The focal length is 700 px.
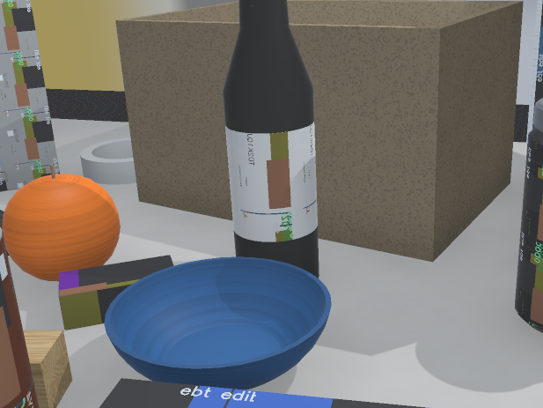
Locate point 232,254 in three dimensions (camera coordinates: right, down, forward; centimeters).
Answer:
(-3.1, 4.0, 55.1)

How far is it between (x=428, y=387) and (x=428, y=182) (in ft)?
0.562

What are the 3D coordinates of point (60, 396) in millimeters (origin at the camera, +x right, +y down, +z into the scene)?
(-115, 105, 383)

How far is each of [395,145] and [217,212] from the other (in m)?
0.190

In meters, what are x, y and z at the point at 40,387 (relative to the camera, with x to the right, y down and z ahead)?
(-0.119, 0.095, 0.364)

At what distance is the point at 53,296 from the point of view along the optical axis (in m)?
0.501

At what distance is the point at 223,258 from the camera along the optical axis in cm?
45.4

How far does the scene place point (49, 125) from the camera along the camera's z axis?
727 millimetres

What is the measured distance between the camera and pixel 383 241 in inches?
21.12

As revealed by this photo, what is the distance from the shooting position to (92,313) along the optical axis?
0.455 metres

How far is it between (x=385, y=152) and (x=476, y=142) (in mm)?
98

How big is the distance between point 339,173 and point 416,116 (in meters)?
0.081

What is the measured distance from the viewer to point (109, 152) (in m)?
0.799

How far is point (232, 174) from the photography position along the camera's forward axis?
0.470 m

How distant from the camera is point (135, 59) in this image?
24.47 inches

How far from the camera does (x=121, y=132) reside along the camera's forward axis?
36.96 inches
